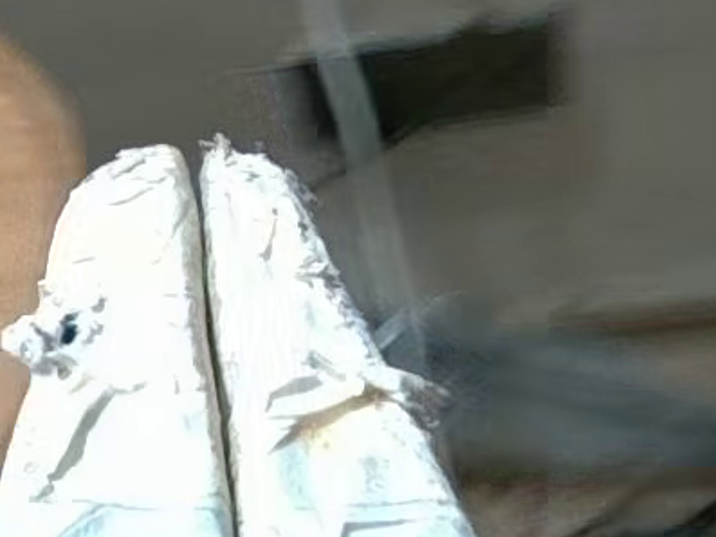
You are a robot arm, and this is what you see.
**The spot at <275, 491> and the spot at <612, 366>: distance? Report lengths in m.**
0.943

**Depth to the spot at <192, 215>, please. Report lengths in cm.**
10.9

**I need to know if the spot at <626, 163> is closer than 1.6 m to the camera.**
Yes.

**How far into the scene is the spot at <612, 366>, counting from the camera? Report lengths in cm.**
99.7

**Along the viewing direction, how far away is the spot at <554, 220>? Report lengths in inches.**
38.1

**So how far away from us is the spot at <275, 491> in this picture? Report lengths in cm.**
7.8

